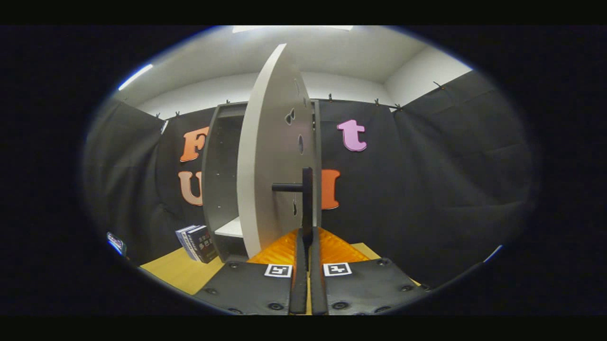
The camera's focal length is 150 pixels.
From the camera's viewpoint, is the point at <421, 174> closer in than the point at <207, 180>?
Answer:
No.
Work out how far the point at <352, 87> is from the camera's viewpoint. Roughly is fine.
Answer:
Roughly 2.41 metres.
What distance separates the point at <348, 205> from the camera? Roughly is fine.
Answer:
Roughly 0.88 metres.
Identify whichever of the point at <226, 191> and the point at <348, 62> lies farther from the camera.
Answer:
The point at <348, 62>.
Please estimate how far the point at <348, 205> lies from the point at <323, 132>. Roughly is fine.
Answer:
Roughly 0.50 metres.
